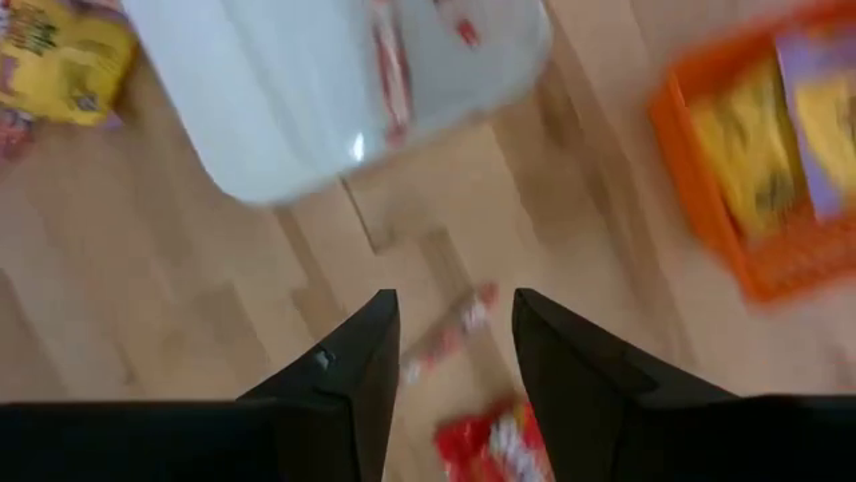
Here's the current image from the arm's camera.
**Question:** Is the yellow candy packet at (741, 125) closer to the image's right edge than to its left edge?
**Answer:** yes

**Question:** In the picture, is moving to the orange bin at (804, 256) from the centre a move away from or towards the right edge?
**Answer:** towards

